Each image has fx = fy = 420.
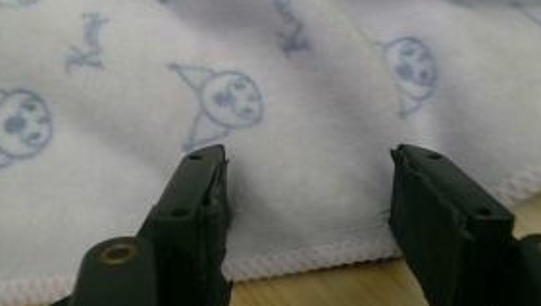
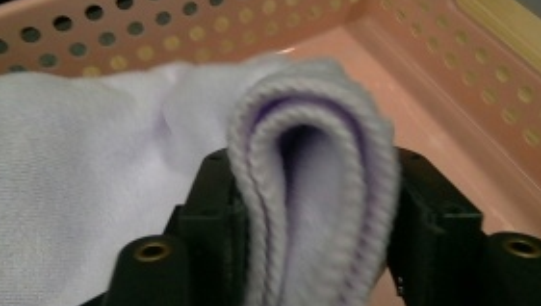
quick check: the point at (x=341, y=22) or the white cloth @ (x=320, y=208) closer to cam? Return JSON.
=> {"result": "white cloth @ (x=320, y=208)"}
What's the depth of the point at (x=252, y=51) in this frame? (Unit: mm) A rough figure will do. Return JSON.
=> {"result_mm": 257}
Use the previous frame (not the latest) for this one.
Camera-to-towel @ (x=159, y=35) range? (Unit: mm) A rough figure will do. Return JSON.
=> {"result_mm": 147}
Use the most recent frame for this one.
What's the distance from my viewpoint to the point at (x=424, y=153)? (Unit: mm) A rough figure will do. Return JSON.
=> {"result_mm": 221}
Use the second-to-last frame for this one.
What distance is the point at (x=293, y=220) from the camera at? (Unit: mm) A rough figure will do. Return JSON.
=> {"result_mm": 119}
